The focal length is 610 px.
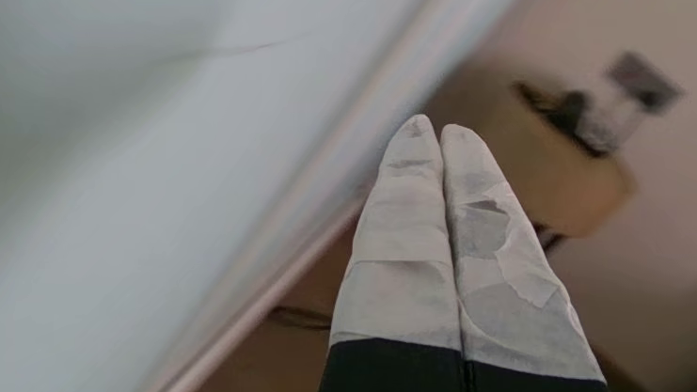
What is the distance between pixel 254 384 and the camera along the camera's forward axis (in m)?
1.24

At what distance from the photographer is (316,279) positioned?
1.58m

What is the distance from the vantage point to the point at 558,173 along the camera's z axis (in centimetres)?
157.6

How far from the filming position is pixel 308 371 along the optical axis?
1334 mm
